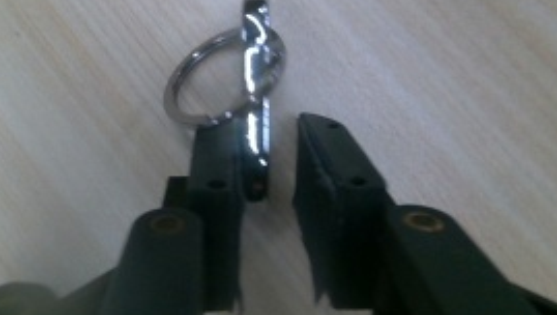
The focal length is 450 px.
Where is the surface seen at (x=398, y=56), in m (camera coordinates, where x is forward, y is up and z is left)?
(0.114, 0.025, -0.029)

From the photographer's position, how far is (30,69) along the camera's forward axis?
0.351ft

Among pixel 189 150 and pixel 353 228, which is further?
pixel 189 150

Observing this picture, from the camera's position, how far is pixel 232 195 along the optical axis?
76mm

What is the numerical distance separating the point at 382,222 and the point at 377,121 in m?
0.04

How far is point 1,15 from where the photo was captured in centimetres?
10.5

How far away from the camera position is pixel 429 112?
115 mm

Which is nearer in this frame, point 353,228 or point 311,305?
point 353,228

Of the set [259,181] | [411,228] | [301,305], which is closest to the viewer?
[411,228]

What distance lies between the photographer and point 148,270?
0.200 ft

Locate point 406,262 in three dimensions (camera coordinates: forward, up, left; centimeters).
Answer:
(6.8, -1.5, -1.8)

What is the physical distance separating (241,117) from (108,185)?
0.04m

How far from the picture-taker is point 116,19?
0.11 metres

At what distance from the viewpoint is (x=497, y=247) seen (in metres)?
0.12

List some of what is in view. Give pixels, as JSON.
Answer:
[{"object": "key ring", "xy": [228, 73]}]

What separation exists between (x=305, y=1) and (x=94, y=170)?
6.8 cm

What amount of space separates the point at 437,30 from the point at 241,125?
54 millimetres

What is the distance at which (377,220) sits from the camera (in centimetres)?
7.8
